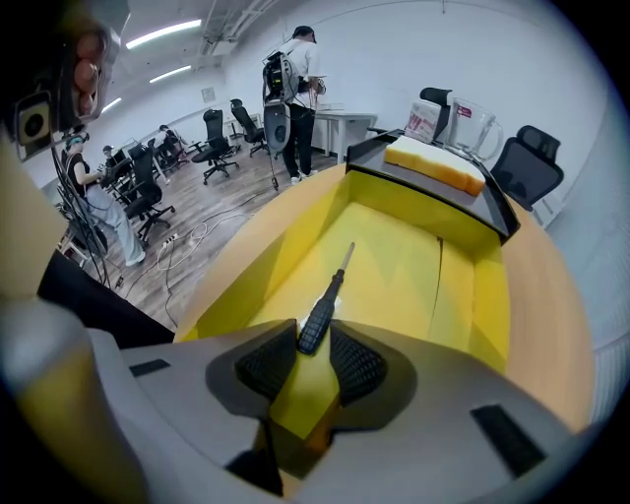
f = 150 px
depth of point 333,208 ... 166 millimeters
nearer to lens (the black-handled screwdriver / point 300,170) ... the black-handled screwdriver
yellow drawer in view ... yes
